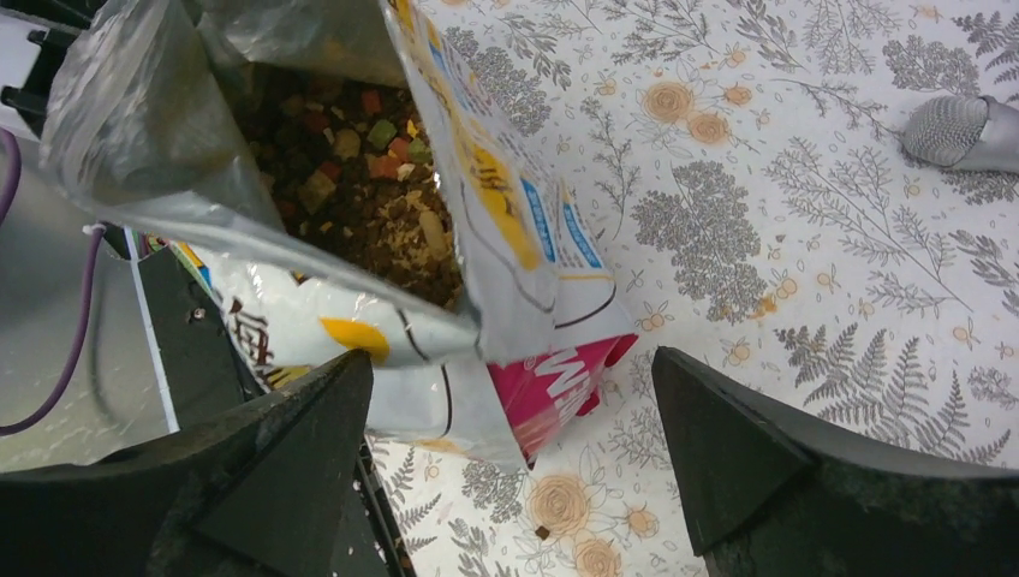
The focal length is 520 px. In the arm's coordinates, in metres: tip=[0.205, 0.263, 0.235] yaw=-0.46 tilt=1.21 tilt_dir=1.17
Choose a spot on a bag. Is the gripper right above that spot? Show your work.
Bag: pixel (147, 156)
Where the gripper would land: (511, 358)
Offset right in the image ~ -0.108 m
Offset up in the image ~ 0.060 m
Image right, in the arm's axes = (cos(yaw), sin(yaw)) = (cos(-0.46), sin(-0.46)) = (0.896, -0.444)
Image up, in the arm's axes = (-sin(yaw), cos(yaw)) = (0.444, 0.896)
Move = offset right * image right + offset up * image up = -0.108 * (0.896, -0.444) + 0.060 * (0.444, 0.896) = (-0.070, 0.102) m
Goal = tip + move = (0.205, 0.263) + (-0.070, 0.102) = (0.135, 0.365) m
Length of the move = sqrt((-0.070)**2 + 0.102**2) = 0.124 m
Lined up (within 0.02 m)? 0.124 >= 0.02, so no
